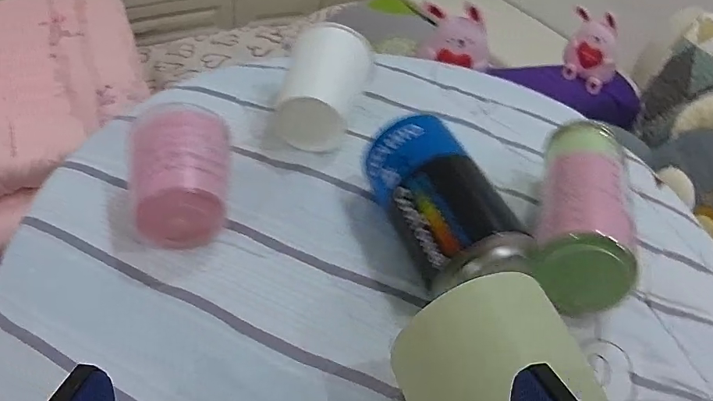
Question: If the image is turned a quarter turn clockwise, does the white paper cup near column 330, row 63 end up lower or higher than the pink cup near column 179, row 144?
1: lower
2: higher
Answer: 1: lower

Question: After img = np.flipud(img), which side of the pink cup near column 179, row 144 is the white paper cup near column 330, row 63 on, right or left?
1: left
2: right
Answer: 2: right

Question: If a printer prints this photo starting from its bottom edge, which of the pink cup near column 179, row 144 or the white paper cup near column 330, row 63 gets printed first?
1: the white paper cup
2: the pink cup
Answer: 2: the pink cup

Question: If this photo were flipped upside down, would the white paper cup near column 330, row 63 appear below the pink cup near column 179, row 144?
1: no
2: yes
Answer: 2: yes

